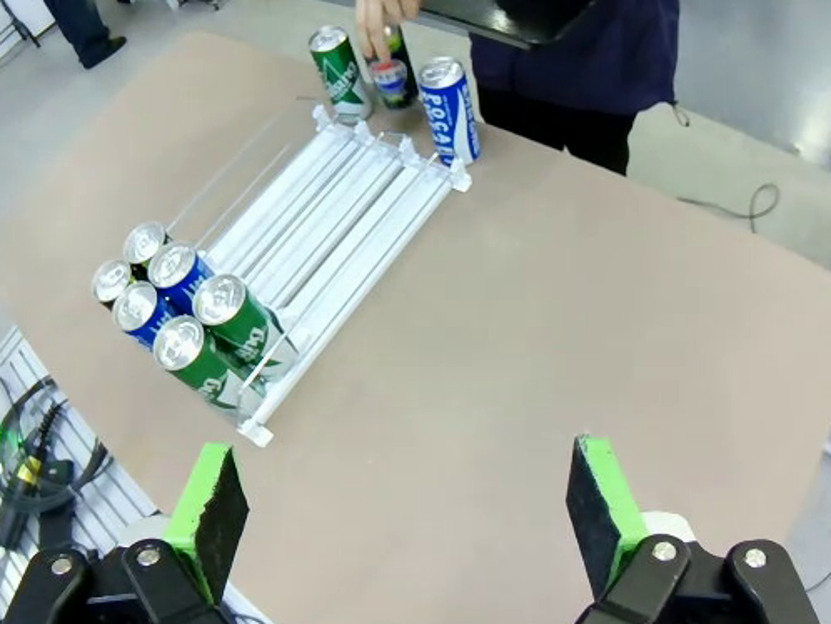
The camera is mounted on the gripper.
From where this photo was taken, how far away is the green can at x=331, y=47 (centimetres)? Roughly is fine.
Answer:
70 centimeters.
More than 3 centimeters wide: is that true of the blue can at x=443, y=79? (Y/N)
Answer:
Y.
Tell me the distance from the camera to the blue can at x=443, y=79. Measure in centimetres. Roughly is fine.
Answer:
62 centimeters.
